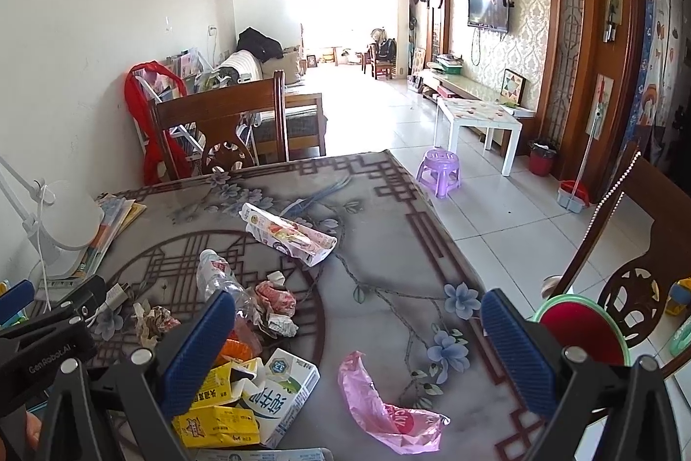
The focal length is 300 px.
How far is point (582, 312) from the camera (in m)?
0.459
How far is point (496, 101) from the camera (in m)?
2.529
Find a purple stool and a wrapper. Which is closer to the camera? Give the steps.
Purple stool: at (439, 163), depth ≈ 187.7 cm
Wrapper: at (404, 430), depth ≈ 24.4 cm
Comparison: 24.4 < 187.7
Answer: wrapper
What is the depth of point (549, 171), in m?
2.130
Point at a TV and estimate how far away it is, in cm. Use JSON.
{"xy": [488, 6], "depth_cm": 241.2}
